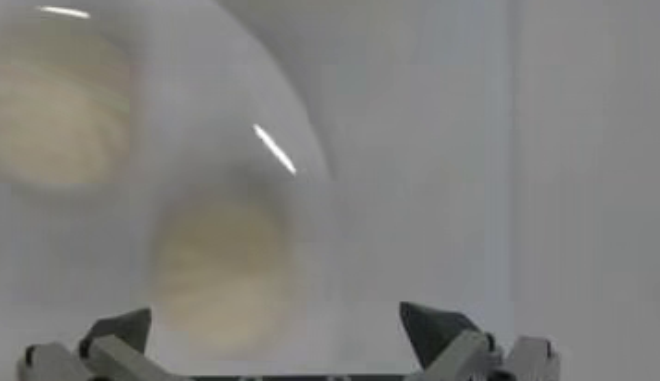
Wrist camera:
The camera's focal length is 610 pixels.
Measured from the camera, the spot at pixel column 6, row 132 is 10 inches away.
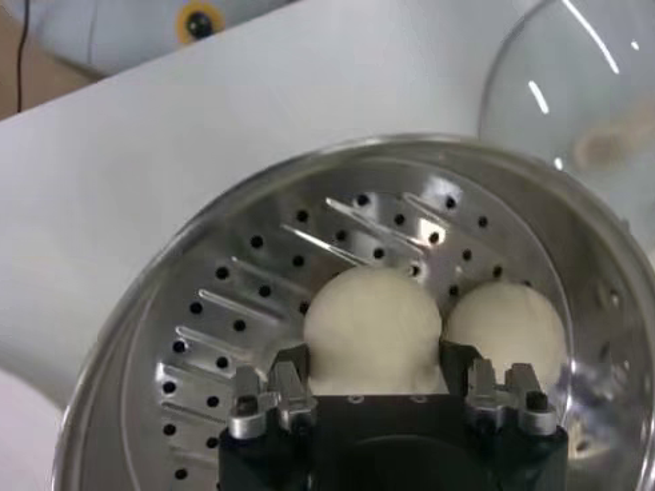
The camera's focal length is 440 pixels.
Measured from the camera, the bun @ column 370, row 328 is 9 inches away.
